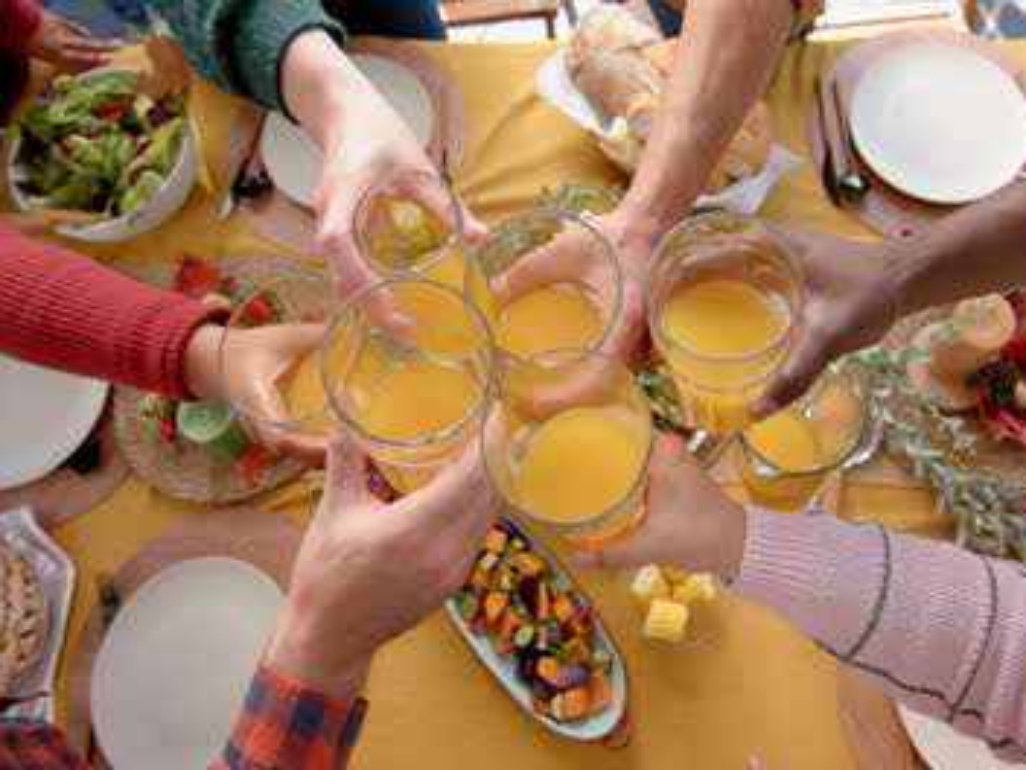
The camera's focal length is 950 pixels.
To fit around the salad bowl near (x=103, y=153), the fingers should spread 25 cm.
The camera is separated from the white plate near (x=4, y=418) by 125 cm.
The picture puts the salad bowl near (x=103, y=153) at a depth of 133 cm.
